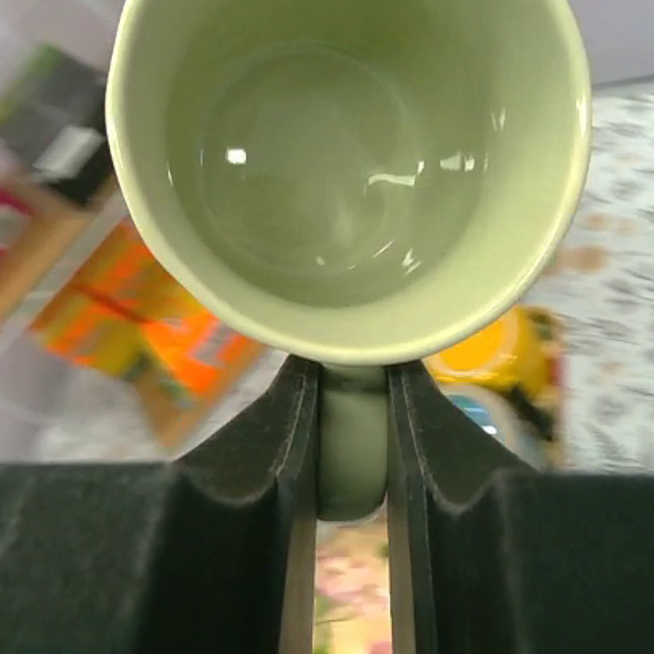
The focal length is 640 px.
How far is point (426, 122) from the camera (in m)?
0.163
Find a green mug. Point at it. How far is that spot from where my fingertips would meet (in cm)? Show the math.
Where the fingertips would meet: at (357, 354), depth: about 14.9 cm
Green mug: at (350, 78), depth: about 16.2 cm
Forward = object depth - fingertip depth = 16.2 - 14.9 = 1.3 cm
Right of the fingertips: about -0.2 cm
Down from the fingertips: about -6.8 cm
Straight-line distance = sqrt(forward^2 + right^2 + down^2) = sqrt(1.3^2 + (-0.2)^2 + (-6.8)^2) = 6.9 cm
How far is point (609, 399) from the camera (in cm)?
49.4
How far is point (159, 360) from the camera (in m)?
0.645
